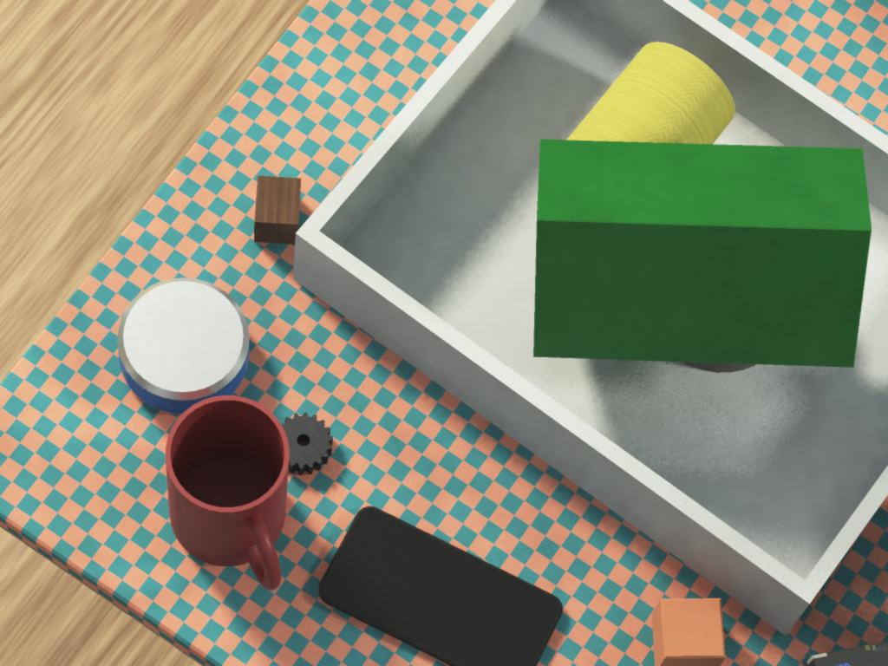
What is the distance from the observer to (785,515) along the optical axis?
1.703m

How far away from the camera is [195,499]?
5.123 ft

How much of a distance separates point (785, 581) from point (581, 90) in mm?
394

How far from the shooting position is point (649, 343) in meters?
1.636

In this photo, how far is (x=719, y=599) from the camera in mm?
1641

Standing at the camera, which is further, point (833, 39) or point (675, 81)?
point (833, 39)

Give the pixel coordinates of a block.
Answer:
[277, 209]

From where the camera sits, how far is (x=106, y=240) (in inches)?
96.90

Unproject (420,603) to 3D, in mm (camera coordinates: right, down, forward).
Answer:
(-15, 171, 1657)

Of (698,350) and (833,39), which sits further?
(833,39)

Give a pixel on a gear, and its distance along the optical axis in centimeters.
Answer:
(314, 440), 168.5 centimeters

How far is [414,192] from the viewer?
1769 millimetres

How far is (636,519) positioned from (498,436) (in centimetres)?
10.7

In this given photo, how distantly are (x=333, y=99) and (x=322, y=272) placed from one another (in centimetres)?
15.5

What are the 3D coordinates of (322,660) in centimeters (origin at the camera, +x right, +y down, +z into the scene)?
(-7.7, 20.7, 164.6)

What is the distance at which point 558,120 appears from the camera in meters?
1.798

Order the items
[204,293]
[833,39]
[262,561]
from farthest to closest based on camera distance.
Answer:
1. [833,39]
2. [204,293]
3. [262,561]

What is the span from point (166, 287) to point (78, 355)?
0.076 m

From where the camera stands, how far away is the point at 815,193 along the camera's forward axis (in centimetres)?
159.5
